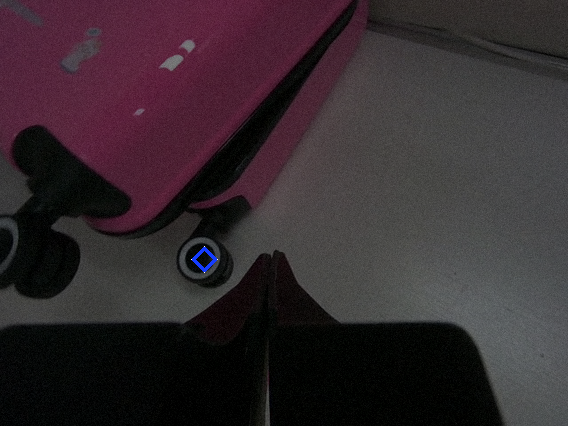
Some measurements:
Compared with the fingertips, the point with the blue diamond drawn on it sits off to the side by 0.08 meters left.
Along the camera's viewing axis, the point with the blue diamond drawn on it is 0.38 meters out.
